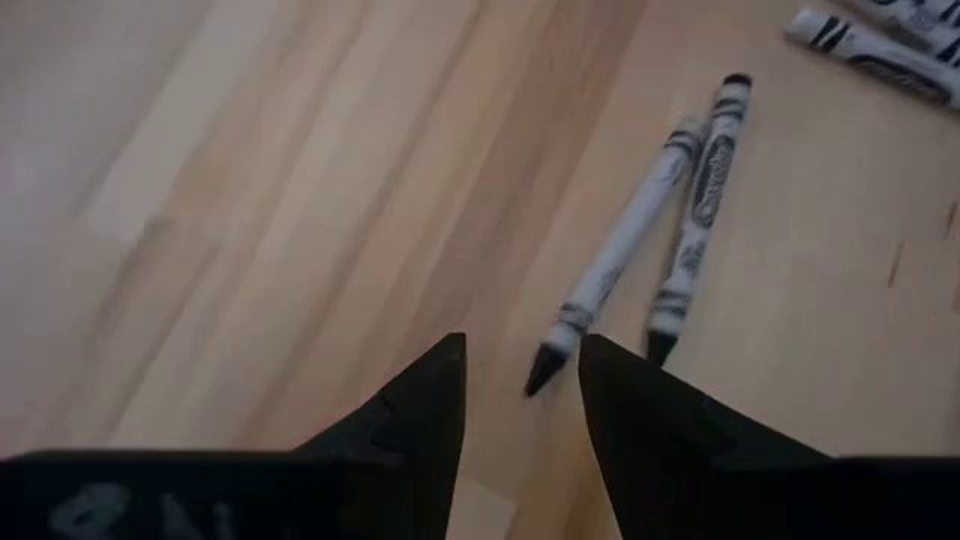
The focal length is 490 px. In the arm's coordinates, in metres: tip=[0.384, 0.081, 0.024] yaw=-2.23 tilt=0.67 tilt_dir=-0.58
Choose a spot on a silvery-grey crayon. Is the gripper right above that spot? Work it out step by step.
Silvery-grey crayon: at (684, 143)
Going straight down, the gripper lands at: (527, 370)
Error right in the picture ≈ 0.047 m
Error up in the picture ≈ 0.062 m
Picture right, in the arm's axes = (cos(yaw), sin(yaw)) = (cos(-2.23), sin(-2.23)) = (-0.612, -0.790)
Picture up, in the arm's axes = (-sin(yaw), cos(yaw)) = (0.790, -0.612)
Move = error right × picture right + error up × picture up = 0.047 × (-0.612, -0.790) + 0.062 × (0.790, -0.612) = (0.020, -0.075) m
Goal = tip + move = (0.384, 0.081) + (0.020, -0.075) = (0.404, 0.006) m
Length of the move = √(0.020² + (-0.075)²) = 0.078 m
Lined up (within 0.02 m)? 0.078 ≥ 0.02, so no
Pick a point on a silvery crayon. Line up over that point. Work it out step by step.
Silvery crayon: at (825, 32)
Going straight down, the gripper lands at: (527, 370)
Error right in the picture ≈ 0.092 m
Error up in the picture ≈ 0.097 m
Picture right, in the arm's axes = (cos(yaw), sin(yaw)) = (cos(-2.23), sin(-2.23)) = (-0.612, -0.790)
Picture up, in the arm's axes = (-sin(yaw), cos(yaw)) = (0.790, -0.612)
Move = error right × picture right + error up × picture up = 0.092 × (-0.612, -0.790) + 0.097 × (0.790, -0.612) = (0.020, -0.132) m
Goal = tip + move = (0.384, 0.081) + (0.020, -0.132) = (0.404, -0.051) m
Length of the move = √(0.020² + (-0.132)²) = 0.134 m
Lined up already (within 0.02 m)? 0.134 ≥ 0.02, so no
